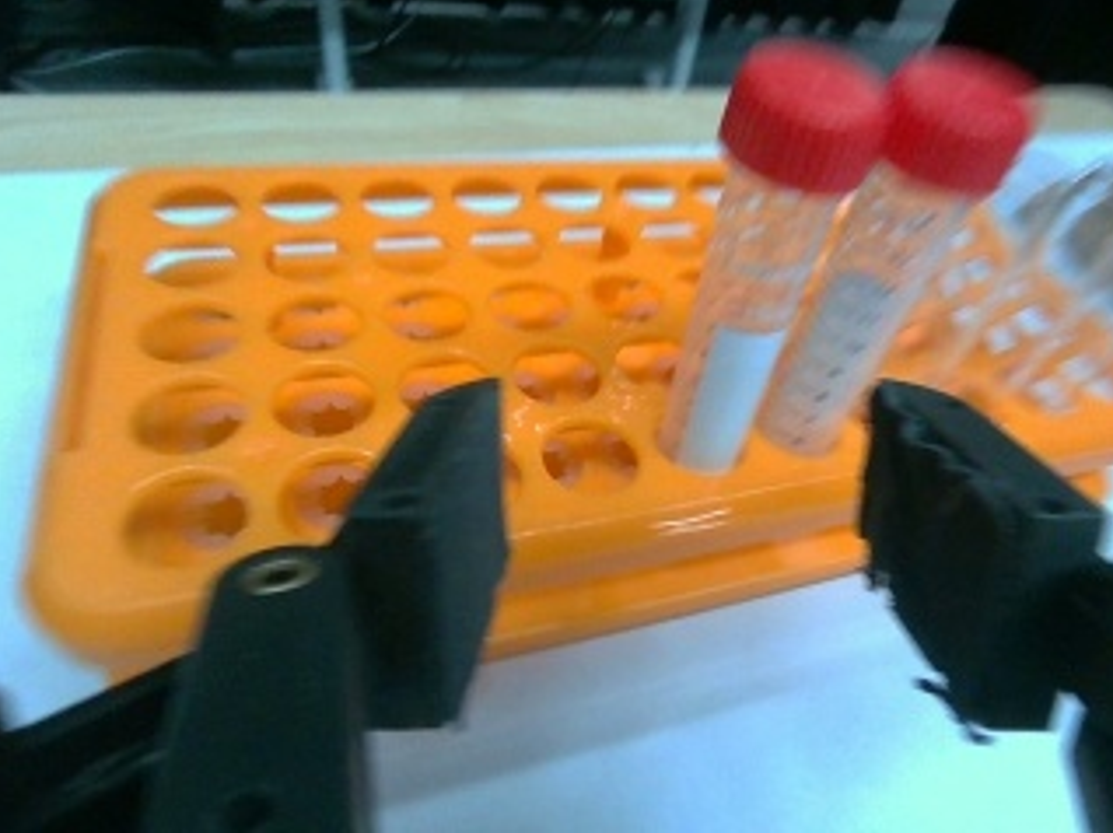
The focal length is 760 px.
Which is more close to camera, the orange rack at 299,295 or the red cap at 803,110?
The red cap, by the look of it.
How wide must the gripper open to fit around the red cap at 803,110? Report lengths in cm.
That'd be about 2.1 centimeters.
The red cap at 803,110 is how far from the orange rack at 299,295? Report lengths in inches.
approx 4.4 inches
